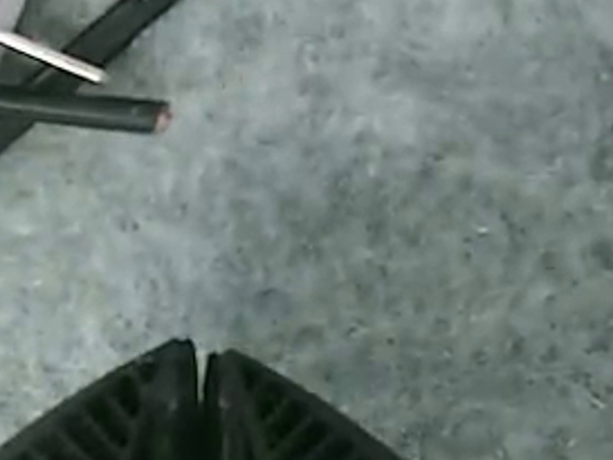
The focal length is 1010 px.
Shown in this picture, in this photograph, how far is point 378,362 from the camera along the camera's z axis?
0.475ft

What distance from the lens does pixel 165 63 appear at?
0.459 feet

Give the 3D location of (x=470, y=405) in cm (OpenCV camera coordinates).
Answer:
(2.3, 2.5, 14.6)

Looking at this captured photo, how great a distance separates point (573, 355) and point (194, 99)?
0.066m

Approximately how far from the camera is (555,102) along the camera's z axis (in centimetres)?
14.5

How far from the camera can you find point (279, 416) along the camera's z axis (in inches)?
4.56

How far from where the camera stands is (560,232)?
5.75 inches

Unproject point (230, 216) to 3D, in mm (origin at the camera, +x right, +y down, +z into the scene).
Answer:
(-11, -2, 142)

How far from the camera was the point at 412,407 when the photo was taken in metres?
0.146

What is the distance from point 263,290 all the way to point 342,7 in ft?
0.136

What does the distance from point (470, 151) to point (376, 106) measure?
1.5cm

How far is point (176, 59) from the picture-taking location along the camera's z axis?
0.140 meters

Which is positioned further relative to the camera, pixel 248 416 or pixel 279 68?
pixel 279 68

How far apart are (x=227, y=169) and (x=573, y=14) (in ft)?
0.177

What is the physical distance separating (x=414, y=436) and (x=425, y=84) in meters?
0.050

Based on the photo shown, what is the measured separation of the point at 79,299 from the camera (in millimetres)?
141

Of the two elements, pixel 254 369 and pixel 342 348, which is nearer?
pixel 254 369

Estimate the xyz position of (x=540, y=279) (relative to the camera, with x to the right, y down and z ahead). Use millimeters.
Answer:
(33, 7, 146)

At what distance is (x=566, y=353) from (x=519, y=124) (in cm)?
3.4

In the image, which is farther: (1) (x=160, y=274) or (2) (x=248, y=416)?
(1) (x=160, y=274)

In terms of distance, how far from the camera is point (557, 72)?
5.71 inches
